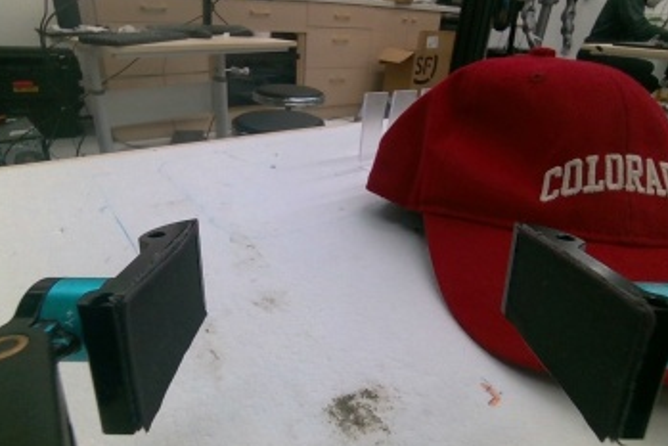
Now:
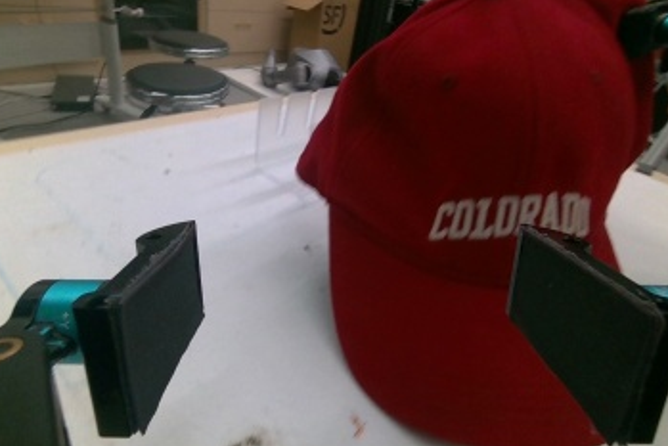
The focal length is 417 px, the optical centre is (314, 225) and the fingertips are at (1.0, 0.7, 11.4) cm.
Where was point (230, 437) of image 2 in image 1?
[343, 387]
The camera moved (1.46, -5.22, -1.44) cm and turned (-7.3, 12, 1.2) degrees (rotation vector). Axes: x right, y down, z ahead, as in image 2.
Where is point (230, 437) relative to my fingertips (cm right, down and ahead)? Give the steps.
In image 1: (343, 387)
Lens distortion: small
Without the rotation = (343, 387) rotated by (7.3, -12, -1.2) degrees = (258, 329)
Disparity in y = 329 − 437 = -108 px
Pixels from centre = 329 − 225 = 104 px
Depth = (focal length × move down − pixels from centre × move ahead) / disparity = (417 × (-5.22) − 104 × (-1.44)) / (-108) = (-2176.74 − (-149.76)) / (-108) = -2026.98 / (-108) = 18.8 cm
Right of the camera = (x − centre x) × depth / focal length = (230 − 314) × 18.8 / 417 = -3.8 cm
Down from the camera = (y − centre y) × depth / focal length = (437 − 225) × 18.8 / 417 = 9.6 cm
From the fingertips = (right, down, depth) − fingertips = (-3.8, 9.6, 18.8) − (1.0, 0.7, 11.4) = (-4.8, 8.9, 7.4) cm
Is that point where the fingertips would close? no
